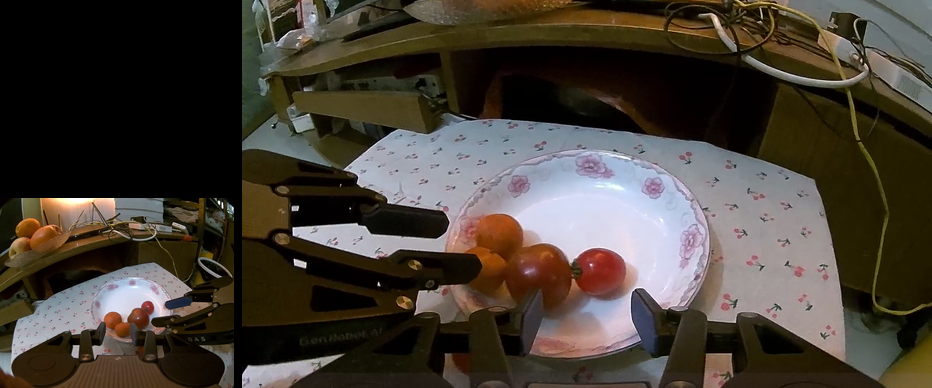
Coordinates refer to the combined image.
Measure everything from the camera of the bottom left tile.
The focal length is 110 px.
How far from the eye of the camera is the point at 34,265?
0.704 ft

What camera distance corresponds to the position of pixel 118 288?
29.0 cm

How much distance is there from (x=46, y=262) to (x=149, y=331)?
0.947ft

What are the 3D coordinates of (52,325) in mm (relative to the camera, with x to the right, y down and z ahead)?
(-165, 67, 234)

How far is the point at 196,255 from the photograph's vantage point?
1.680ft

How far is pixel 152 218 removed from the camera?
0.589m

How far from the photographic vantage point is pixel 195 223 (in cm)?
40.2

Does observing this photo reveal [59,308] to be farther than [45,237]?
Yes

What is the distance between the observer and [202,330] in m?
0.076

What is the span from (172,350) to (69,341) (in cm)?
8.0

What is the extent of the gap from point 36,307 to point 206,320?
403 millimetres

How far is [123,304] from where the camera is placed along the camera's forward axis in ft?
0.864

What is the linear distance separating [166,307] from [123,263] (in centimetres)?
34.8

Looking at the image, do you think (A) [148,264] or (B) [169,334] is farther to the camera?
(A) [148,264]

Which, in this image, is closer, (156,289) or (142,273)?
(156,289)

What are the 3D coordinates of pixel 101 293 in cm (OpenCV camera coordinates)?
(-3.9, -1.3, 26.7)

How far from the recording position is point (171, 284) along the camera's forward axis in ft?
1.016

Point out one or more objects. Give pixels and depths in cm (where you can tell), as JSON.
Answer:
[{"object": "white-rimmed bin", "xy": [212, 268]}, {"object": "red tomato", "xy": [148, 307], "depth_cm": 22.0}, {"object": "larger tangerine", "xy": [112, 320], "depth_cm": 20.2}, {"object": "smaller tangerine", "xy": [123, 328], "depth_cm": 18.1}, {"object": "dark red fruit", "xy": [138, 320], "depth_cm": 19.2}, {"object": "cherry-print cloth", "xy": [66, 307], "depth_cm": 27.5}]
